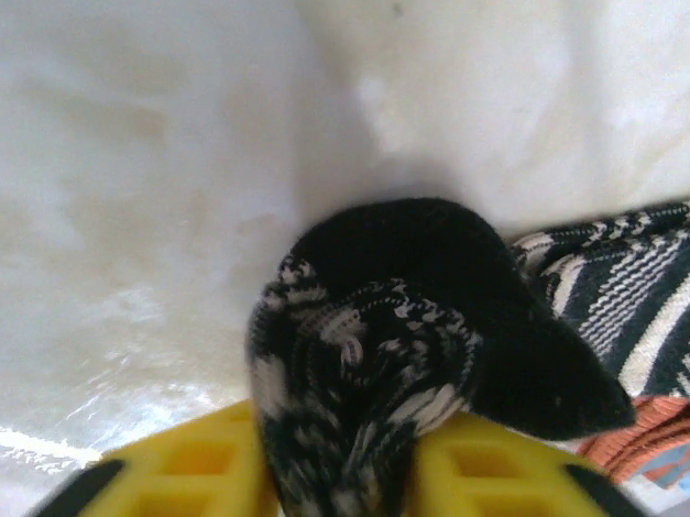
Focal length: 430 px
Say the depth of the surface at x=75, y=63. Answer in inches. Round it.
2 in
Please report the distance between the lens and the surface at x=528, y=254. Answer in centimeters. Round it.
10 cm
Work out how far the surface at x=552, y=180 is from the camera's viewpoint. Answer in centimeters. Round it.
9 cm
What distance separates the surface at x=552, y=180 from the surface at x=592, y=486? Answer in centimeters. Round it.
6 cm
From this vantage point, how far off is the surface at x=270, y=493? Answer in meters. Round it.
0.07 m
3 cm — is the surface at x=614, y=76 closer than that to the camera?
No
